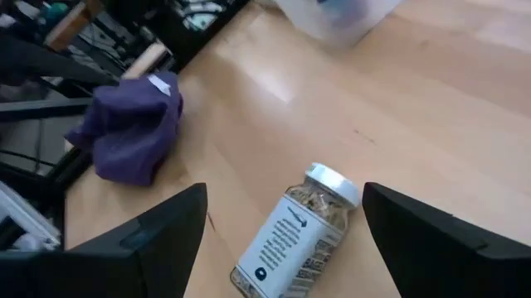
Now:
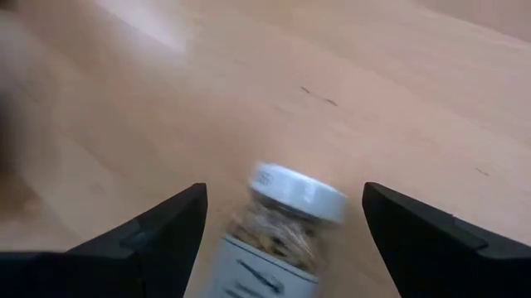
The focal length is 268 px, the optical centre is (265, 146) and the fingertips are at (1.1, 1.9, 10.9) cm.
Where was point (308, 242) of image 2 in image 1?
[328, 206]
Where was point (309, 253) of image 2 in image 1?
[327, 212]
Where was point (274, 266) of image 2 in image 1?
[305, 213]
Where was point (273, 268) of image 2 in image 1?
[304, 213]
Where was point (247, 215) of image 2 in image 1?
[298, 187]
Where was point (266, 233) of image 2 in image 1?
[306, 196]
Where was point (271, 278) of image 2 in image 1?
[302, 218]
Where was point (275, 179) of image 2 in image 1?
[318, 169]
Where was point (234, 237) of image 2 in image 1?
[289, 196]
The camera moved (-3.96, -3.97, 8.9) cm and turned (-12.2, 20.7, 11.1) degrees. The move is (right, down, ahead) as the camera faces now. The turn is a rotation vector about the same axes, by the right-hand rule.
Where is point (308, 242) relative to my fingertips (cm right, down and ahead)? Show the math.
In image 1: (328, 206)
Lens distortion: small
With the camera's turn undone = (328, 206) rotated by (12.2, -20.7, -11.1) degrees = (234, 144)
Disparity in y = 144 - 242 = -98 px
Pixels from centre = 144 - 146 = -2 px
Depth = (focal length * move down - pixels from centre * move ahead) / disparity = (268 * (-3.97) - (-2) * 8.9) / (-98) = (-1063.96 - (-17.8)) / (-98) = -1046.16 / (-98) = 10.7 cm
Right of the camera = (x - centre x) * depth / focal length = (308 - 265) * 10.7 / 268 = 1.7 cm
Down from the camera = (y - centre y) * depth / focal length = (242 - 146) * 10.7 / 268 = 3.8 cm
From the fingertips = (right, down, depth) - fingertips = (1.7, 3.8, 10.7) - (1.1, 1.9, 10.9) = (0.6, 1.9, -0.2) cm
If I closed now, would that point be between the fingertips? maybe
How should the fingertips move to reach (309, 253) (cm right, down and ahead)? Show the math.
In image 1: (327, 212)
Lens distortion: small
With the camera's turn undone = (327, 212) rotated by (12.2, -20.7, -11.1) degrees = (234, 149)
Disparity in y = 149 - 253 = -104 px
Pixels from centre = 149 - 146 = 3 px
Depth = (focal length * move down - pixels from centre * move ahead) / disparity = (268 * (-3.97) - 3 * 8.9) / (-104) = (-1063.96 - 26.7) / (-104) = -1090.66 / (-104) = 10.5 cm
Right of the camera = (x - centre x) * depth / focal length = (309 - 265) * 10.5 / 268 = 1.7 cm
Down from the camera = (y - centre y) * depth / focal length = (253 - 146) * 10.5 / 268 = 4.2 cm
From the fingertips = (right, down, depth) - fingertips = (1.7, 4.2, 10.5) - (1.1, 1.9, 10.9) = (0.6, 2.3, -0.4) cm
If I closed now, would that point be between the fingertips? no
